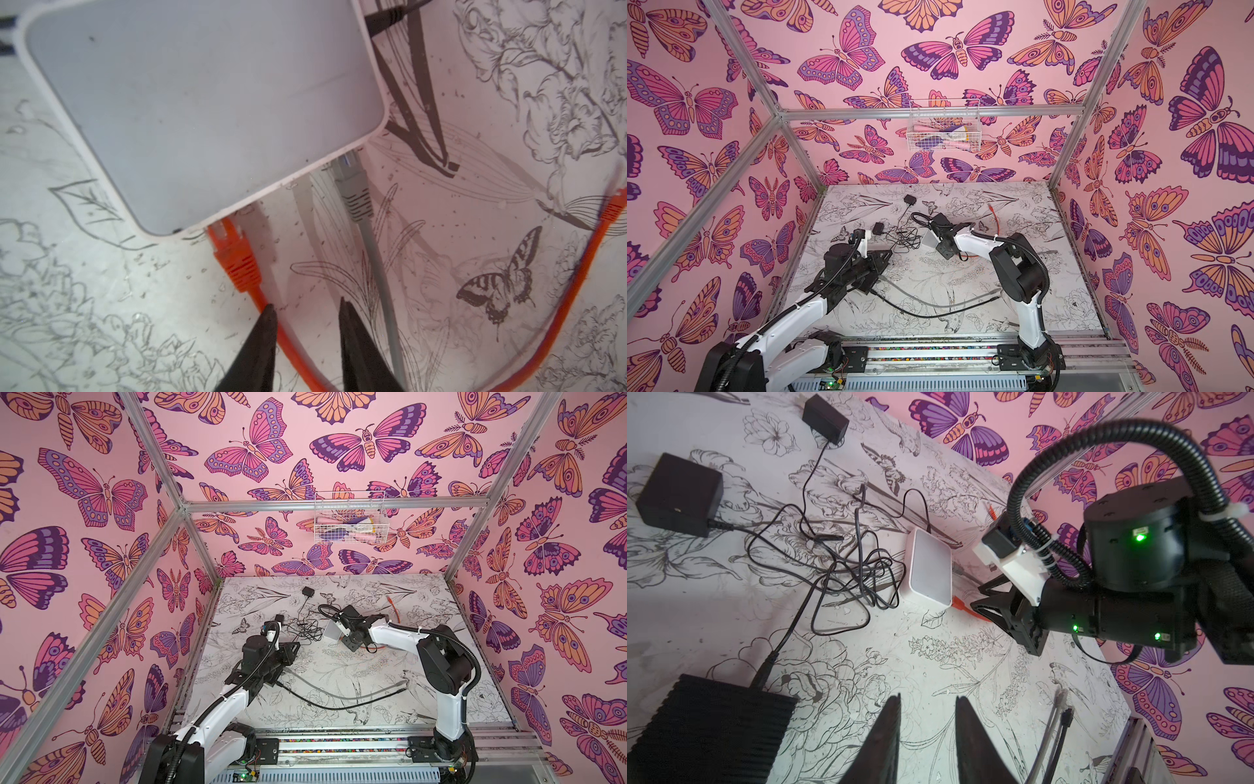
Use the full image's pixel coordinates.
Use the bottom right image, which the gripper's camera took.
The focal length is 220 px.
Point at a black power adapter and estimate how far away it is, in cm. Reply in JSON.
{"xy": [678, 493], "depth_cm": 16.2}
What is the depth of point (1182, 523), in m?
0.146
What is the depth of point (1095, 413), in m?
0.621
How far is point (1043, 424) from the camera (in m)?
0.601
